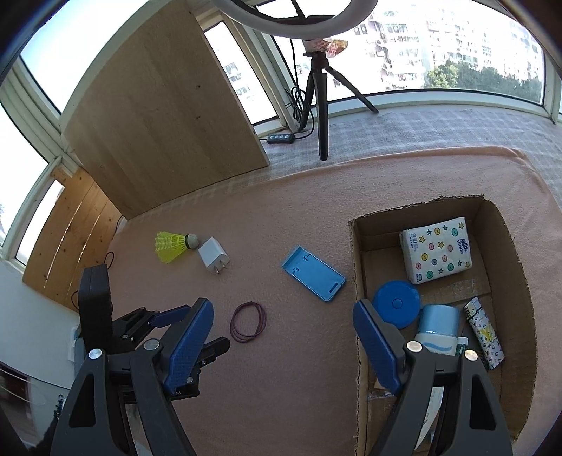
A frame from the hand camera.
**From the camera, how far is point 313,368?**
Its depth is about 20.5 cm.

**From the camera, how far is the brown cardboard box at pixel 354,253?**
Its depth is about 18.9 cm.

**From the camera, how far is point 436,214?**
Its depth is about 18.3 cm.

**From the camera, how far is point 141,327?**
Its depth is about 19.9 cm.

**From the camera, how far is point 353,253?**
Its depth is about 18.4 cm.

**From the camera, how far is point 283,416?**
Its depth is about 18.5 cm.

